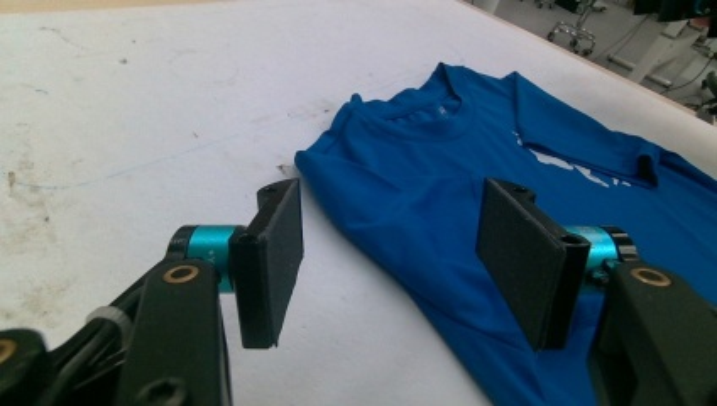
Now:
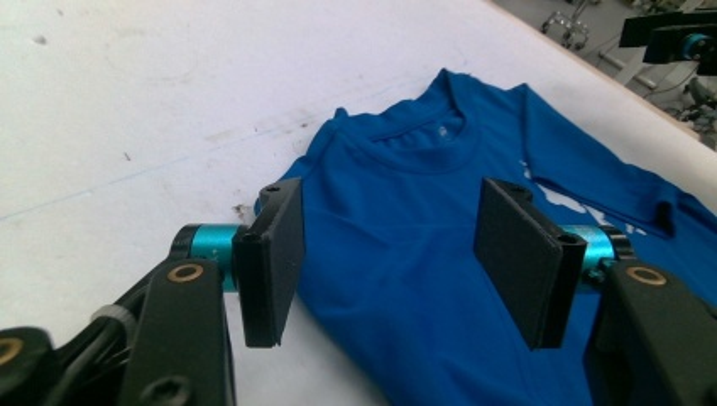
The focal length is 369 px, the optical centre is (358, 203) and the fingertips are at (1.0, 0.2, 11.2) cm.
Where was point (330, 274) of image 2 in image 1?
[354, 201]
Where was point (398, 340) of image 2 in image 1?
[410, 243]
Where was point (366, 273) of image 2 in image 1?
[382, 204]
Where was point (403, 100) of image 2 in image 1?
[407, 88]
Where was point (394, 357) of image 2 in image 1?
[408, 254]
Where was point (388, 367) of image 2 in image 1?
[403, 261]
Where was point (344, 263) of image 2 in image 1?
[365, 195]
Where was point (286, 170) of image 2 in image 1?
[315, 141]
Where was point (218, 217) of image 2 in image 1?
[266, 174]
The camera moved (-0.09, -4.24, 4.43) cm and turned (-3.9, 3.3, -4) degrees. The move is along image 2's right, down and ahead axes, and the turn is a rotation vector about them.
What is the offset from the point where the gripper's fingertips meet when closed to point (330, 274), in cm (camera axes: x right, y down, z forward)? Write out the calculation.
Match in image 1: (354, 201)
Lens distortion: small
With the camera's turn undone = (354, 201) rotated by (3.9, -3.3, 4) degrees = (334, 175)
Disparity in y = 175 - 274 = -99 px
Pixels from centre = 175 - 203 = -28 px
Depth = (focal length * move down - pixels from centre * move ahead) / disparity = (369 * (-4.24) - (-28) * 4.43) / (-99) = (-1564.56 - (-124.04)) / (-99) = -1440.52 / (-99) = 14.6 cm
Right of the camera = (x - centre x) * depth / focal length = (330 - 358) * 14.6 / 369 = -1.1 cm
Down from the camera = (y - centre y) * depth / focal length = (274 - 203) * 14.6 / 369 = 2.8 cm
Offset = (right, down, depth) - fingertips = (-1.1, 2.8, 14.6) - (1.0, 0.2, 11.2) = (-2.1, 2.6, 3.4) cm
Is that point where the fingertips would close? no
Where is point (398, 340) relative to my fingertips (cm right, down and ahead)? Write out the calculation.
Match in image 1: (410, 243)
Lens distortion: small
With the camera's turn undone = (410, 243) rotated by (3.9, -3.3, 4) degrees = (386, 220)
Disparity in y = 220 - 340 = -120 px
Pixels from centre = 220 - 203 = 17 px
Depth = (focal length * move down - pixels from centre * move ahead) / disparity = (369 * (-4.24) - 17 * 4.43) / (-120) = (-1564.56 - 75.31) / (-120) = -1639.87 / (-120) = 13.7 cm
Right of the camera = (x - centre x) * depth / focal length = (398 - 358) * 13.7 / 369 = 1.5 cm
Down from the camera = (y - centre y) * depth / focal length = (340 - 203) * 13.7 / 369 = 5.1 cm
Offset = (right, down, depth) - fingertips = (1.5, 5.1, 13.7) - (1.0, 0.2, 11.2) = (0.5, 4.9, 2.5) cm
Is that point where the fingertips would close? no
